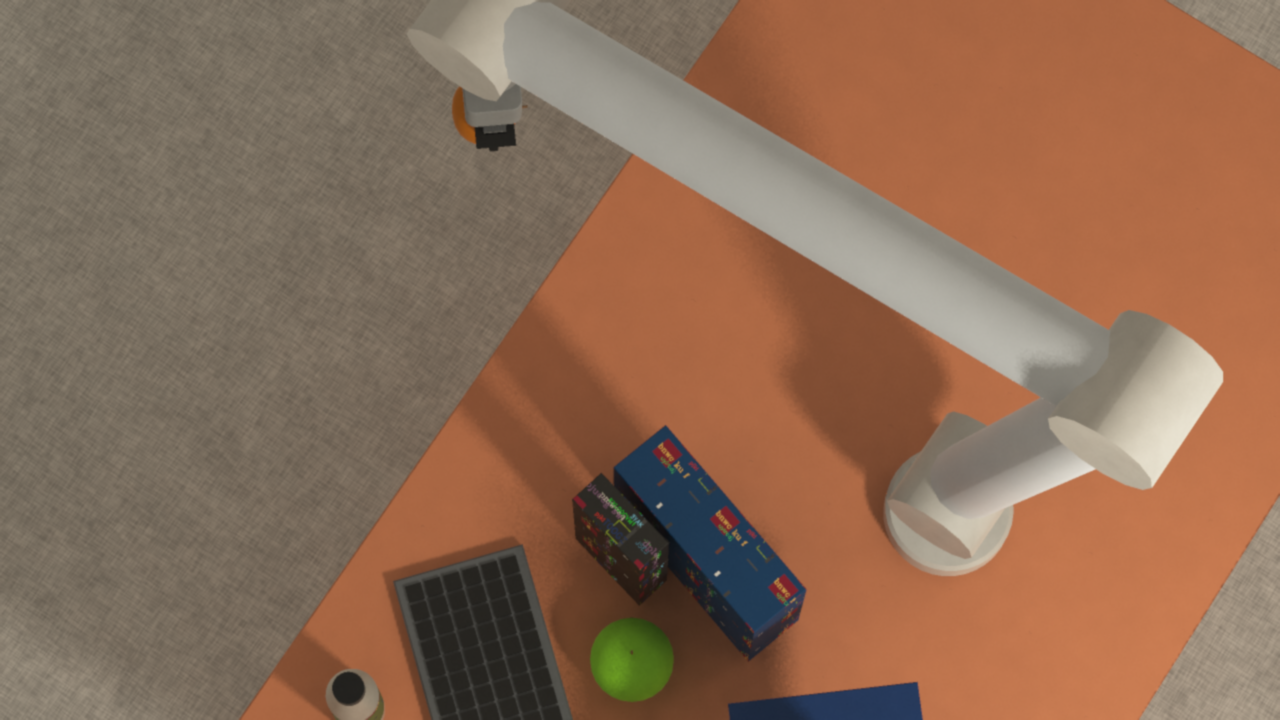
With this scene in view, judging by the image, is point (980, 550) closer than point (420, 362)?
Yes

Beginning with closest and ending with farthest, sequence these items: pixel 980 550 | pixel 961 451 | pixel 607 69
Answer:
pixel 607 69 < pixel 961 451 < pixel 980 550

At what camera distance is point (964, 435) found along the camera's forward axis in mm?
3114

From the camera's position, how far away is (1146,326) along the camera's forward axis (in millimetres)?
2556

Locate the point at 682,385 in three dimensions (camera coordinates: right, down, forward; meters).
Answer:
(0.042, 0.025, 3.305)

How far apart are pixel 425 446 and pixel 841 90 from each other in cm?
79.7

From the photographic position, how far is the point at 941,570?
3230 millimetres

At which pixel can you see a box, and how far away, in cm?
(620,539), 307.8 cm

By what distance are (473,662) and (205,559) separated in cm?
75.4

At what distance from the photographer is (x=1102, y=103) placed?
3379 millimetres

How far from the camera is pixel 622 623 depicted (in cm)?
318.5

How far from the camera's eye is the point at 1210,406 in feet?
10.829

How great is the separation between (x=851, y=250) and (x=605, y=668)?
0.689m

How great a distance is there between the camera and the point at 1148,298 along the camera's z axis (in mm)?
3328

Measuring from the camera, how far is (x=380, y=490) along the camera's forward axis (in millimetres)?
3909

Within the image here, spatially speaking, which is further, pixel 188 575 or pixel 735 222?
pixel 188 575

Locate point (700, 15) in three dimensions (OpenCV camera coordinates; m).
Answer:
(0.073, -0.415, 4.055)

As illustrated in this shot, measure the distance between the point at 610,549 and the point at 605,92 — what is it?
0.577m
